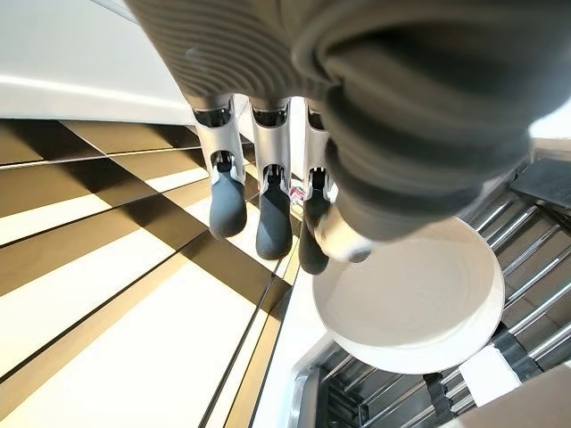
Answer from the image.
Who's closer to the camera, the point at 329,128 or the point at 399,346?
point at 329,128

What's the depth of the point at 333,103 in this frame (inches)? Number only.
2.4

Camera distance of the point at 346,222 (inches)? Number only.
3.6

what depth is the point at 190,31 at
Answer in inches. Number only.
2.6

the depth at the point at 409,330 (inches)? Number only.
13.9

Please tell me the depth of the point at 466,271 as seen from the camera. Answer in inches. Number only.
13.2

